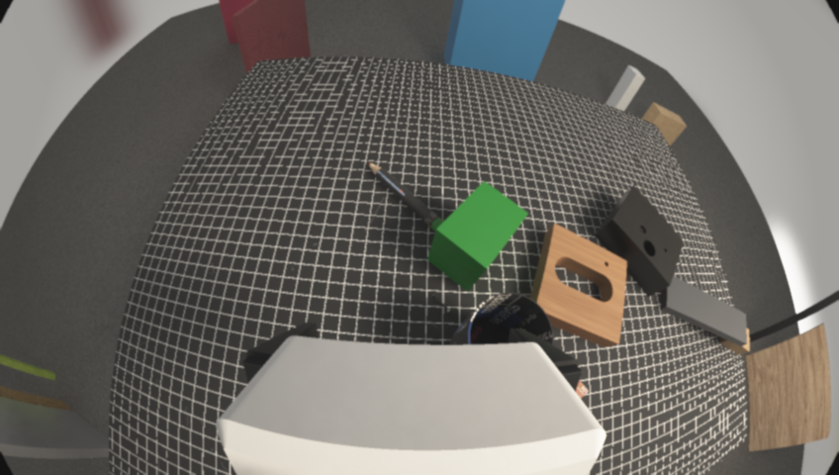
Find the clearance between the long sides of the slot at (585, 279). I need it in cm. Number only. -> 4
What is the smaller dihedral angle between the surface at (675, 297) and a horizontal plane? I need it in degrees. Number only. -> 8
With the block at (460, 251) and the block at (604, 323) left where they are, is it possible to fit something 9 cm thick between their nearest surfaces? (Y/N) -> N
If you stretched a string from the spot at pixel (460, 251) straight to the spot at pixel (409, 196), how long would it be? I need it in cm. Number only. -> 11
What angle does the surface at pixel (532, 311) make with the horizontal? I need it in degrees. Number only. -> 89
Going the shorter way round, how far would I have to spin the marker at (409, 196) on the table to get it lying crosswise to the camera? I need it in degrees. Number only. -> 46
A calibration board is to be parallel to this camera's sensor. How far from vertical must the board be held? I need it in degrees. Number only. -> 61
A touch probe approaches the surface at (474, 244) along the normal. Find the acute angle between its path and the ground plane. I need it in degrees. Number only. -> 90
